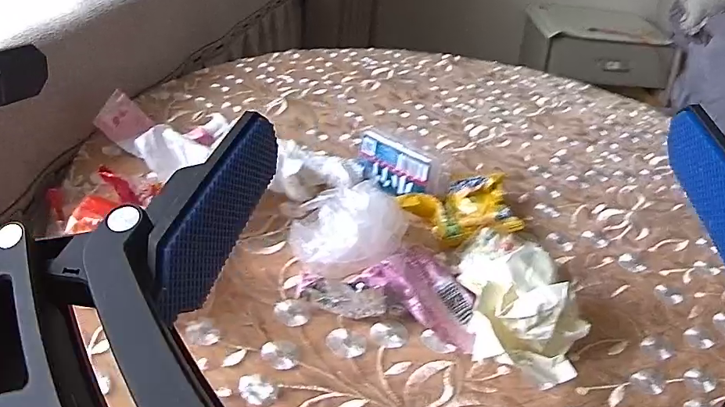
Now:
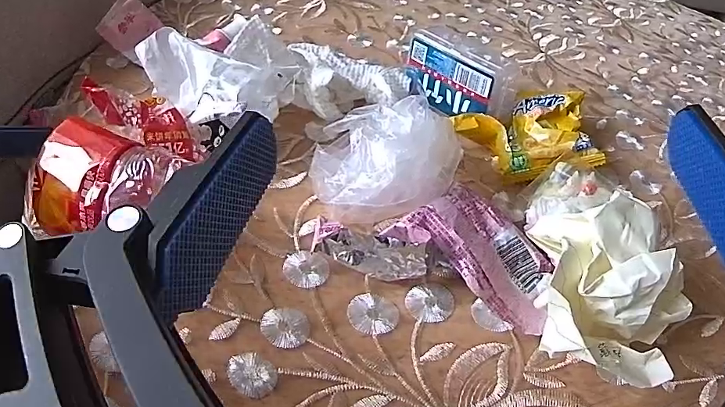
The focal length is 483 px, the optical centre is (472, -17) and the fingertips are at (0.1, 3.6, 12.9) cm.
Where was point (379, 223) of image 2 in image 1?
[347, 276]
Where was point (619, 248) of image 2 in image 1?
[524, 283]
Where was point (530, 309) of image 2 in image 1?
[466, 335]
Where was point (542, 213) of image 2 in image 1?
[469, 265]
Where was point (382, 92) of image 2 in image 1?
[341, 178]
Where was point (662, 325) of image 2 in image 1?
[567, 341]
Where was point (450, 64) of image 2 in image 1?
[394, 155]
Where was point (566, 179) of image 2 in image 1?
[489, 240]
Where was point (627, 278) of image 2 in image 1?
[531, 304]
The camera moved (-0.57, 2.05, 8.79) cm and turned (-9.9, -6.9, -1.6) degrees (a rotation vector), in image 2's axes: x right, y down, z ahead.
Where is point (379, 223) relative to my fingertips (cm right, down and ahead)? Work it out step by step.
Same point in image 1: (347, 276)
Lens distortion: too large to triangulate
Depth by eye ≈ 23.1 cm
Right of the camera ≈ -4.9 cm
Down from the camera ≈ 12.8 cm
Offset = (right, down, depth) - fingertips = (-4.9, 12.8, 23.1) - (0.1, 3.6, 12.9) = (-5.0, 9.2, 10.2) cm
Between the fingers? no
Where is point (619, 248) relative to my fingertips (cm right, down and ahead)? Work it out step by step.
Same point in image 1: (524, 283)
Lens distortion: too large to triangulate
Depth by eye ≈ 18.1 cm
Right of the camera ≈ 6.4 cm
Down from the camera ≈ 11.6 cm
Offset = (right, down, depth) - fingertips = (6.4, 11.6, 18.1) - (0.1, 3.6, 12.9) = (6.3, 8.0, 5.2) cm
Between the fingers? no
